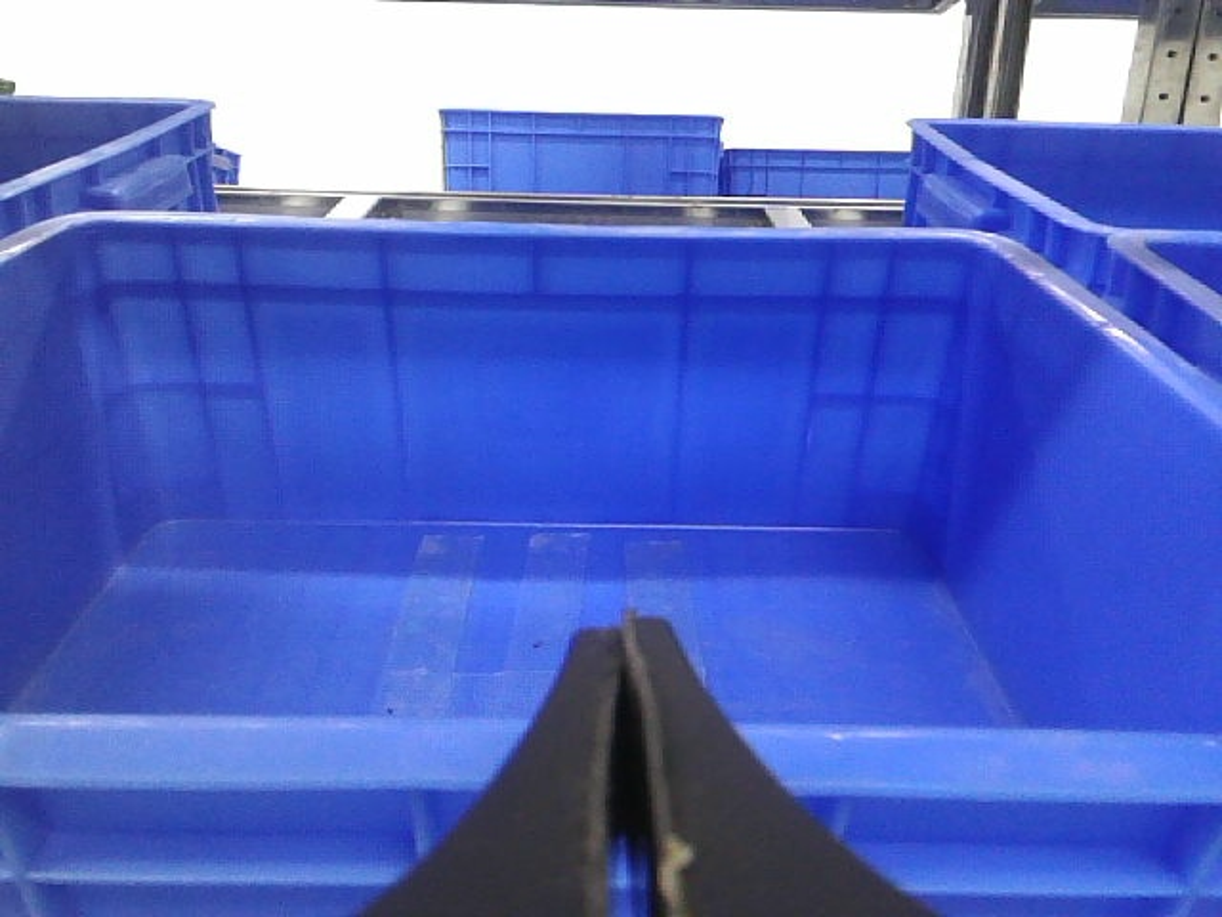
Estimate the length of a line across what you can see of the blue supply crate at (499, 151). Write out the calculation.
Actual size ≈ 36.1 cm
Edges: (444, 149), (719, 156)
Size in the image = √((719 - 444)² + (156 - 149)²) = 275 px
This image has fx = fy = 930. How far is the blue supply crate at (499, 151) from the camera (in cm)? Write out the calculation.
Distance from the camera = focal length · actual size / size in the image = 930 · 36.1 / 275 = 122.1 cm
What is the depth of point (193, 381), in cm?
44.1
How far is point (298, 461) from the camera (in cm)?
46.1
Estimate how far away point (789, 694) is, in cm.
38.2
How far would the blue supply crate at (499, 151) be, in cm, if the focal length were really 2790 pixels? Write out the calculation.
Distance from the camera = focal length · actual size / size in the image = 2790 · 36.1 / 275 = 366.3 cm
